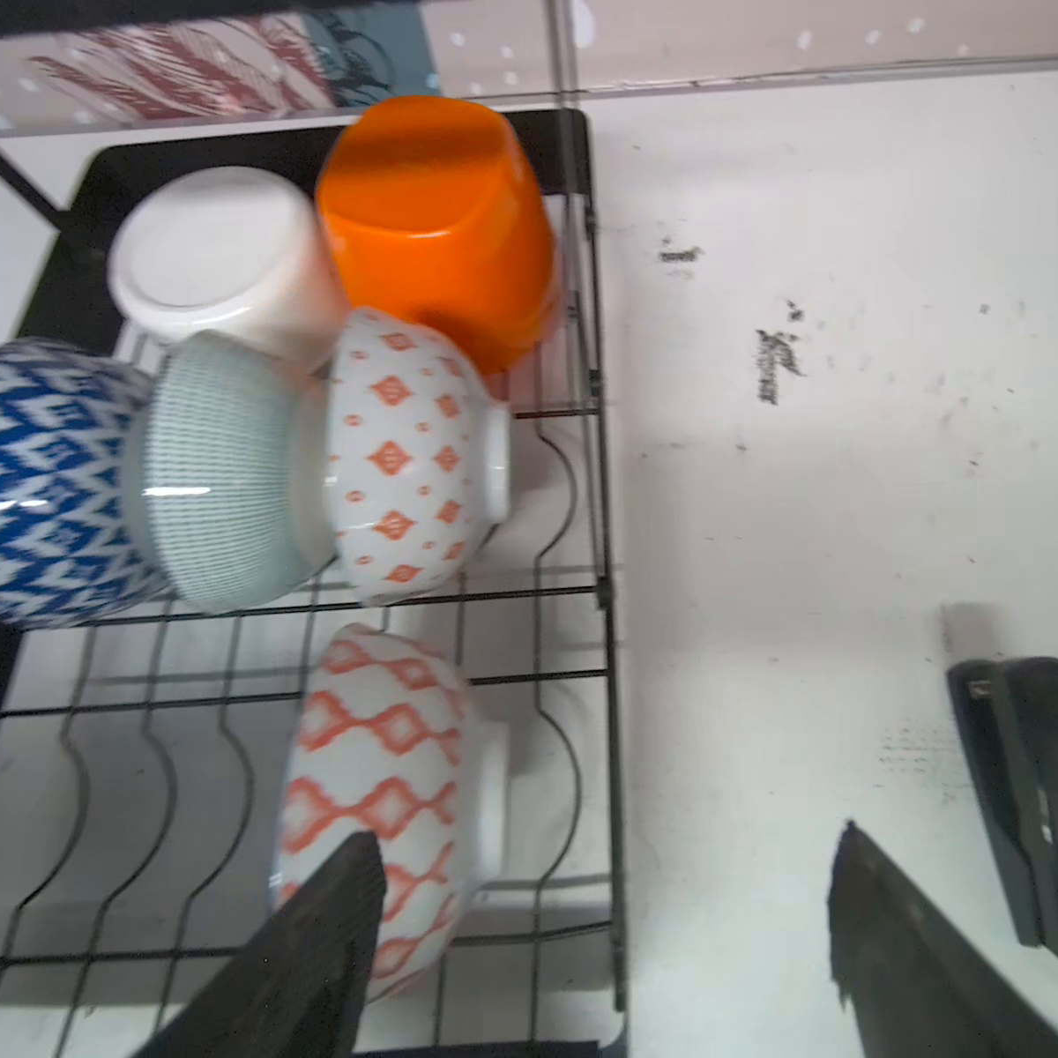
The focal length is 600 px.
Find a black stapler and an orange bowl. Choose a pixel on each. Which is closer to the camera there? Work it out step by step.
Black stapler: pixel (1024, 718), depth ≈ 22.6 cm
Orange bowl: pixel (430, 207), depth ≈ 25.7 cm
Comparison: 22.6 < 25.7
Closer: black stapler
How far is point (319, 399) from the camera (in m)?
0.25
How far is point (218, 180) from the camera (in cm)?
30.7
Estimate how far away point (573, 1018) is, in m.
0.24
